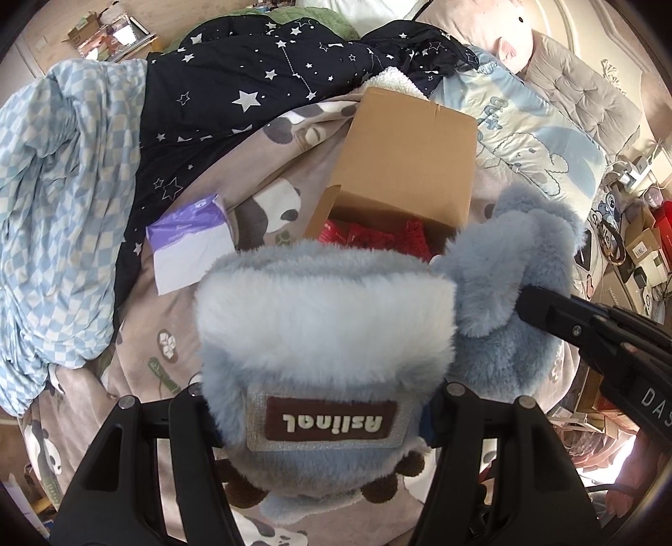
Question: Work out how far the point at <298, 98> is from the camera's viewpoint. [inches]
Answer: I'd estimate 15.3 inches.

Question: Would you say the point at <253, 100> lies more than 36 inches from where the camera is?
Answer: No

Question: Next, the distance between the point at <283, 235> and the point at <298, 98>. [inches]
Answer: About 10.3 inches apart.

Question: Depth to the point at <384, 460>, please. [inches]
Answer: Around 2.9 inches.

